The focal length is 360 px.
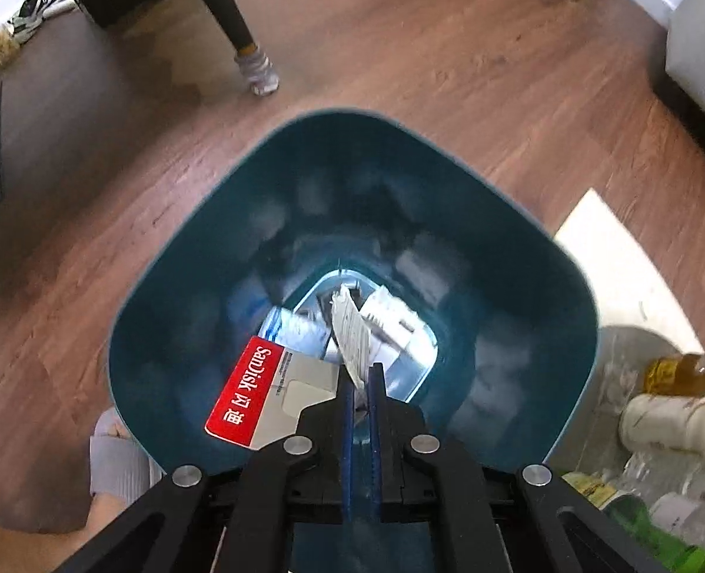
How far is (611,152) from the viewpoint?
0.517 meters

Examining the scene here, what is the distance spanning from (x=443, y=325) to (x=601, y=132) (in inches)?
20.23

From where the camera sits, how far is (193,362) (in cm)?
25.4

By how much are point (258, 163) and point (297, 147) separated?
0.028 m

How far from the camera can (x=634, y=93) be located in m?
0.561

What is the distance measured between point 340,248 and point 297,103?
271 millimetres

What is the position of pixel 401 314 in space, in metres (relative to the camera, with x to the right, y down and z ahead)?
(0.059, 0.034, 0.436)

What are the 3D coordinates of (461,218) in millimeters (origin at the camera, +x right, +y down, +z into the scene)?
(71, -44, 225)

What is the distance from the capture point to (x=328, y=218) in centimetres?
33.3

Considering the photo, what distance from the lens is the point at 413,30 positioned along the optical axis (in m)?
0.558

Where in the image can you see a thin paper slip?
[353, 339]

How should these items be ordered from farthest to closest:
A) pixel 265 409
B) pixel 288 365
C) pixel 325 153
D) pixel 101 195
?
1. pixel 101 195
2. pixel 325 153
3. pixel 288 365
4. pixel 265 409

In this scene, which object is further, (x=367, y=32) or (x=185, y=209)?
(x=367, y=32)

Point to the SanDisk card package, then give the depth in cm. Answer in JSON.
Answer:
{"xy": [268, 392], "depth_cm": 15.0}

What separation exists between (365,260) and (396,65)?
369 millimetres

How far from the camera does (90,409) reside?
41.4 cm

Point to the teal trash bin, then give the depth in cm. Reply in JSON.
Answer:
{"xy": [173, 295], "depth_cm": 20.0}

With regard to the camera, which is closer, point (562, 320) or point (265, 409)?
point (265, 409)

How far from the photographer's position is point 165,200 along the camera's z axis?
0.478m

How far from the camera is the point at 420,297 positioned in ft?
1.381
